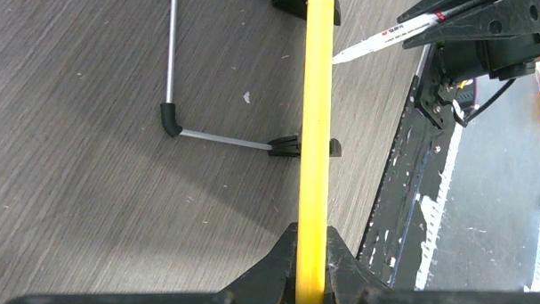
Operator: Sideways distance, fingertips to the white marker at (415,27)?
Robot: Right by 2.7 inches
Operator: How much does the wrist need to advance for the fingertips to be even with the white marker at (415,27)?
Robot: 6.5 inches
